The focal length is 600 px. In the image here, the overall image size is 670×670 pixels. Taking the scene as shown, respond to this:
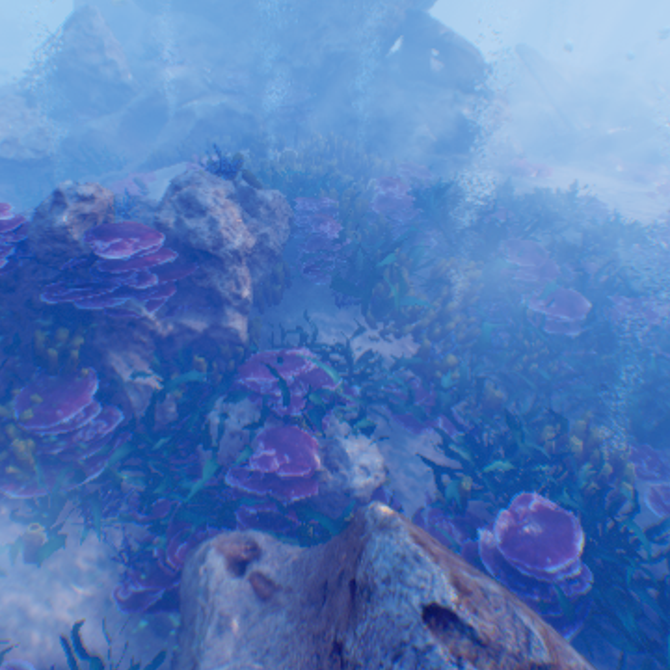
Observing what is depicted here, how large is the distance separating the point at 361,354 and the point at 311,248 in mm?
1888

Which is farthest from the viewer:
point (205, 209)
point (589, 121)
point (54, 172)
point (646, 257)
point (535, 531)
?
point (589, 121)

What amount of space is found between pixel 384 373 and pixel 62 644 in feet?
17.0

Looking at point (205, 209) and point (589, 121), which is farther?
point (589, 121)

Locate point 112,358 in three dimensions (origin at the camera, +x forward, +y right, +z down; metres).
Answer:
(7.66, -2.86, 0.25)

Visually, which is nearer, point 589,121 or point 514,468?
point 514,468

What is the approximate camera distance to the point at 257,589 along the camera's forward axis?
5810 mm

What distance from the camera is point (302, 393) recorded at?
323 inches

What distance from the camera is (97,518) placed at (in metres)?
6.70

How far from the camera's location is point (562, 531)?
22.3ft

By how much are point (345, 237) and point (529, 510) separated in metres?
5.11

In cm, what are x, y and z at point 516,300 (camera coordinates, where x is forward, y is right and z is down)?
(1063, 315, -69)

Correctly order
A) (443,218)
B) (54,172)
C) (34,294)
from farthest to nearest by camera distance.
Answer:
(54,172)
(443,218)
(34,294)

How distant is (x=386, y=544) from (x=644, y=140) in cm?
2865

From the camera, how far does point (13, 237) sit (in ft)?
22.4

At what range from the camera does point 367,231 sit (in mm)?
11112

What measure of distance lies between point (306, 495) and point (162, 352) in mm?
2750

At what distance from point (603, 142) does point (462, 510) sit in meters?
24.2

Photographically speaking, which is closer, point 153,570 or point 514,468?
point 153,570

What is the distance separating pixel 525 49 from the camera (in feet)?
95.4

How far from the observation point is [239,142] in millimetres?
15925

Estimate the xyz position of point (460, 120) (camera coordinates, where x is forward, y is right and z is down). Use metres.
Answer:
(18.72, 4.08, -7.08)

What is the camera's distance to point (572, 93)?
29041 mm
